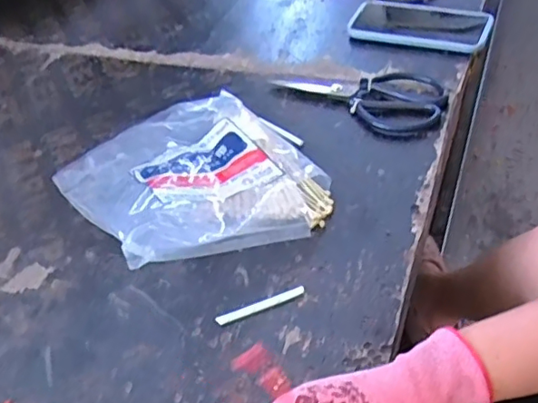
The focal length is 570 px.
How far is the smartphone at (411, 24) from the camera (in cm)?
70.0
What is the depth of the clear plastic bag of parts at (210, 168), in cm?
53.3
